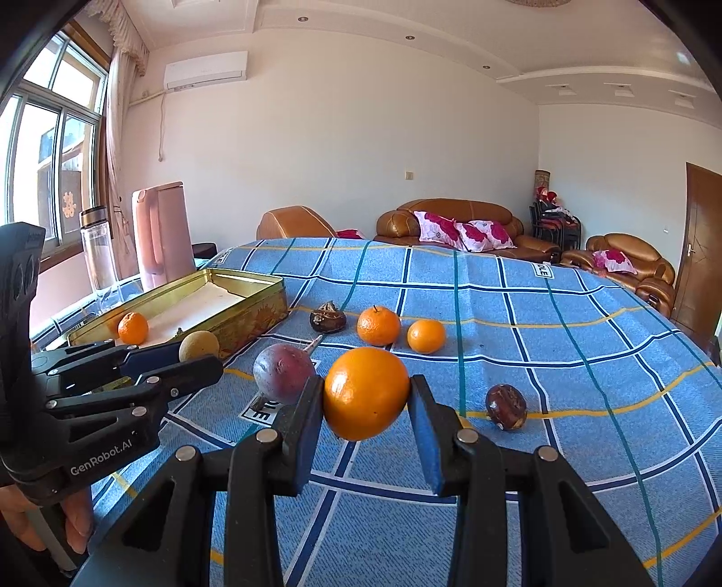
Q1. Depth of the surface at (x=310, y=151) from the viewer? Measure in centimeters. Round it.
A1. 227 centimeters

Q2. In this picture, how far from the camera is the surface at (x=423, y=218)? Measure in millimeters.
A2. 2454 millimeters

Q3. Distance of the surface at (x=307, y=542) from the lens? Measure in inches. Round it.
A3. 4 inches

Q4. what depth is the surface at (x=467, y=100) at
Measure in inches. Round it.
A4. 102 inches

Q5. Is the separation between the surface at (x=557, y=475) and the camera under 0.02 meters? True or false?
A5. false

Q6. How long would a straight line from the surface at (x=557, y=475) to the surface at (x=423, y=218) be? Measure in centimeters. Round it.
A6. 262 centimeters

